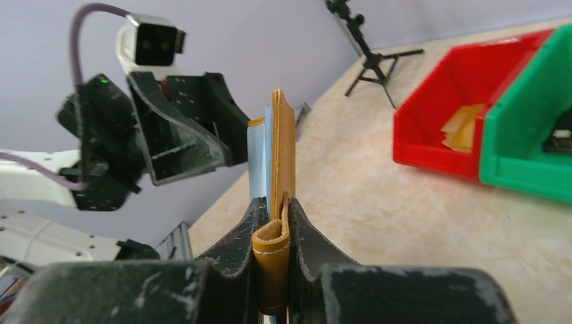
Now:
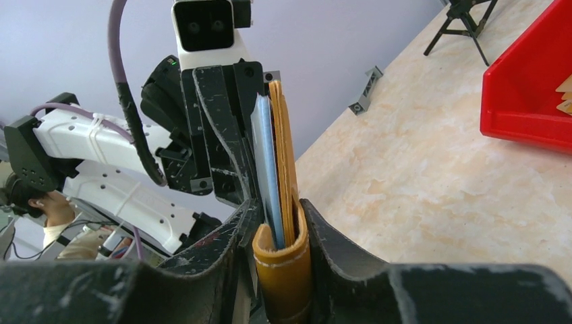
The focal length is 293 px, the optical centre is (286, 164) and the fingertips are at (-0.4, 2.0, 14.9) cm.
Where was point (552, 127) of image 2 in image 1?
[442, 157]
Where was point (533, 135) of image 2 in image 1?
[429, 162]
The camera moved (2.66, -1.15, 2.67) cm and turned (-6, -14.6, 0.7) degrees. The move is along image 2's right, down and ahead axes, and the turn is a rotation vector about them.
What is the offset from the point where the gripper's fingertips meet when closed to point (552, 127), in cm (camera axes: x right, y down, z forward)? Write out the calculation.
Same point in image 1: (442, 157)
Lens distortion: small
With the camera's turn undone = (442, 157) rotated by (6, 14.6, -0.7) degrees = (558, 119)
Parallax in y = 119 − 127 = -8 px, too small to triangulate
Depth ≈ 25.0 cm
Right of the camera ≈ 23.1 cm
Down from the camera ≈ -3.1 cm
From the fingertips = (right, down, depth) − fingertips = (23.1, -3.1, 25.0) − (-0.4, 2.0, 14.9) = (23.5, -5.1, 10.1) cm
Between the fingers? no
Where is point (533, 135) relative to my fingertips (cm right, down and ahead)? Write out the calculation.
Same point in image 1: (429, 162)
Lens distortion: small, but the parallax is too slight for a reliable depth
Depth ≈ 26.9 cm
Right of the camera ≈ 23.1 cm
Down from the camera ≈ -2.7 cm
From the fingertips = (right, down, depth) − fingertips = (23.1, -2.7, 26.9) − (-0.4, 2.0, 14.9) = (23.5, -4.7, 12.0) cm
Between the fingers? no
